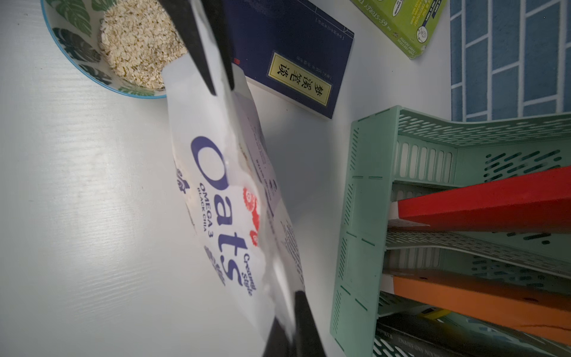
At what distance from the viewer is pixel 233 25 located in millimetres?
256

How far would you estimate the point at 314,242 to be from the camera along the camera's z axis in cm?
32.1

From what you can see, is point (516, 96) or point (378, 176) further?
point (516, 96)

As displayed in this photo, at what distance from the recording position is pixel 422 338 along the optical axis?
255 mm

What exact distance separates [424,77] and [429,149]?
0.13 m

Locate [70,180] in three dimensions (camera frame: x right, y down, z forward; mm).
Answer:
(-233, -5, 214)

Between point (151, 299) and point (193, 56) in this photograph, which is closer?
point (193, 56)

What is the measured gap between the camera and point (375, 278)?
25.4cm

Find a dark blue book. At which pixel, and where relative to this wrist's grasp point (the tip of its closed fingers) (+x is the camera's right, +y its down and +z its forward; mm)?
(293,46), offset (7, -234, 190)

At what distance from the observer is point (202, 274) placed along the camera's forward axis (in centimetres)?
26.7

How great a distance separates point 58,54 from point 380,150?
0.37 metres

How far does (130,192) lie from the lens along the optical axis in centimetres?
23.4

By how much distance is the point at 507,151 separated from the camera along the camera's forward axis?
1.106 feet

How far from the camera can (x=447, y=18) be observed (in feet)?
1.31

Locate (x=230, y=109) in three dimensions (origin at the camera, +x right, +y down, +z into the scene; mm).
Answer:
(-23, -28, 78)

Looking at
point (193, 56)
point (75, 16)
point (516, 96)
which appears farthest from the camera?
point (516, 96)

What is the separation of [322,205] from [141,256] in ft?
0.83

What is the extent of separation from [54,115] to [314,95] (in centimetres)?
30.0

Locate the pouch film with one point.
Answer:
(222,186)
